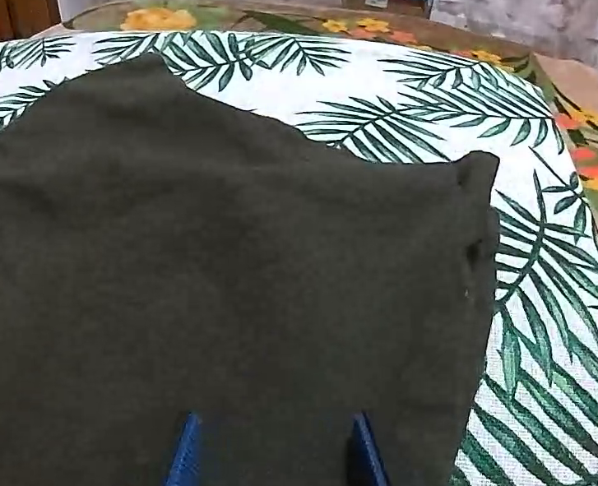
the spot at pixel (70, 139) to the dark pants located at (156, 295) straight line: 9.9 cm.
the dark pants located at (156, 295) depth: 14.4 cm.
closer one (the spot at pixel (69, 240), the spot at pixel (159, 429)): The spot at pixel (159, 429).
